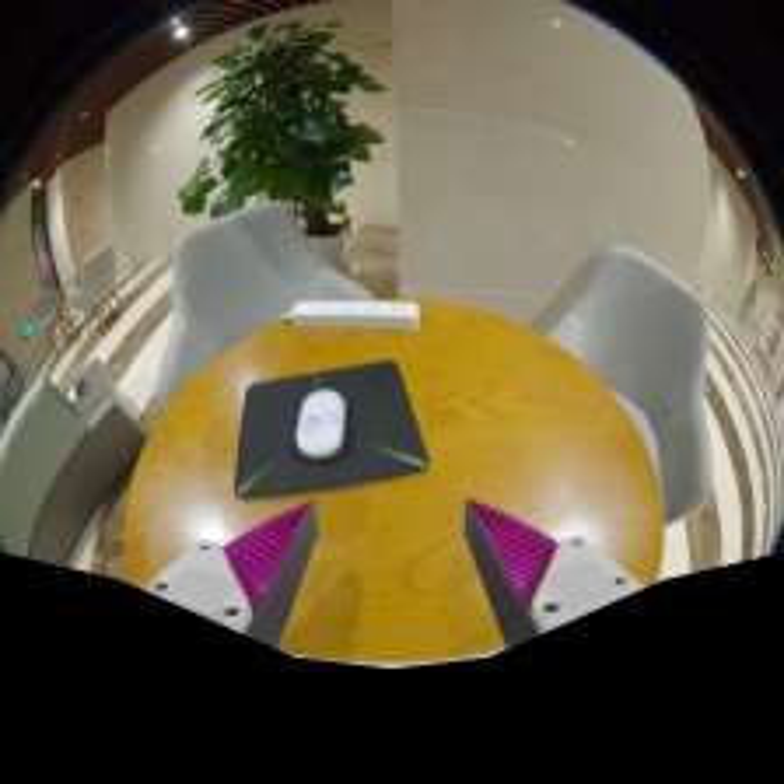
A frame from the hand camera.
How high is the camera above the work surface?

33.4 cm.

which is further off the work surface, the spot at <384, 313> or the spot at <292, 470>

The spot at <384, 313>.

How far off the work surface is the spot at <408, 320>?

2.1 cm.

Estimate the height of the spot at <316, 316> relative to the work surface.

2.2 cm.

